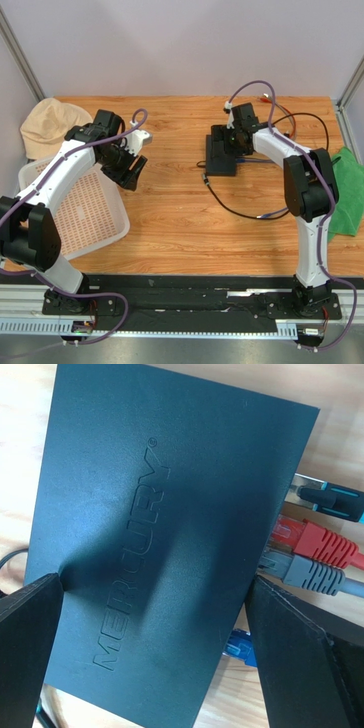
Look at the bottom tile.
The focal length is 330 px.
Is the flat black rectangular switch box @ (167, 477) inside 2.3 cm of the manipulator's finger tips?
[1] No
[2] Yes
[1] No
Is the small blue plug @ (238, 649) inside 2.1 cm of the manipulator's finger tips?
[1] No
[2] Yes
[1] No
